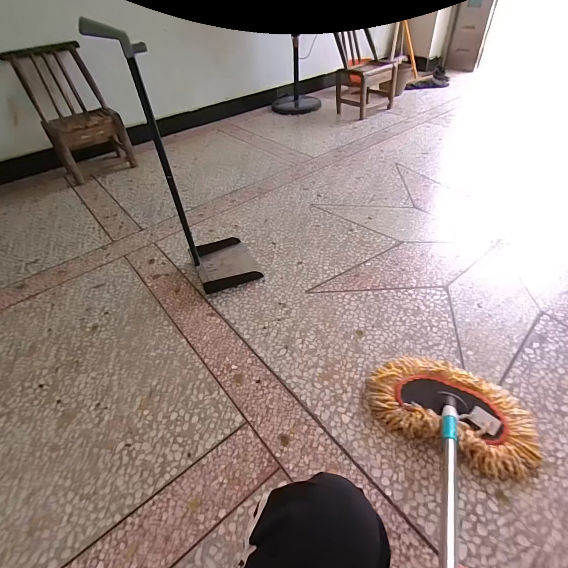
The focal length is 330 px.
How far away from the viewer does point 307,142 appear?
98.17 inches

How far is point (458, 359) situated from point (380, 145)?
70.05 inches

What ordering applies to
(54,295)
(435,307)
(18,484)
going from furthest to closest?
(54,295) > (435,307) > (18,484)

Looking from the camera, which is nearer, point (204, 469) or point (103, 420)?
point (204, 469)

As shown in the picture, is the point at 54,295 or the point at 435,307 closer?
the point at 435,307

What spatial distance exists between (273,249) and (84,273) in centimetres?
86.4

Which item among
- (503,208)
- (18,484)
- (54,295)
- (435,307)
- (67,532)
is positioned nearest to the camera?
(67,532)

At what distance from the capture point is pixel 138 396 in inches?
38.27

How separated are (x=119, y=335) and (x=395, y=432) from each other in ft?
3.138

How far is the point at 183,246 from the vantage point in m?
1.547

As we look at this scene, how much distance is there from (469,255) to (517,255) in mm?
191

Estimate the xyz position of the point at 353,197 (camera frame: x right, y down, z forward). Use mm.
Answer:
(371, -458, 1751)

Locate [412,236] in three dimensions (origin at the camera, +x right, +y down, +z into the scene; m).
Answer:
(0.568, -0.209, 1.460)

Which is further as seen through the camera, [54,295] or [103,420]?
[54,295]

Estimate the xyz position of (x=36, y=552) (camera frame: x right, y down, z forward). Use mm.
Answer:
(-545, 592, 726)

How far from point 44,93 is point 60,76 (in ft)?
0.495

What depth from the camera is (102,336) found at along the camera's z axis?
46.40 inches

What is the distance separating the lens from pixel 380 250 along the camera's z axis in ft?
4.568

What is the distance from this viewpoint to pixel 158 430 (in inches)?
34.93

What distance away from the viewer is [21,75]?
2048 mm

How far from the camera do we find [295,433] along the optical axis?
84.5cm

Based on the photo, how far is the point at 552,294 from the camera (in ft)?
3.844

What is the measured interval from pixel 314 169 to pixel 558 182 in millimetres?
1331
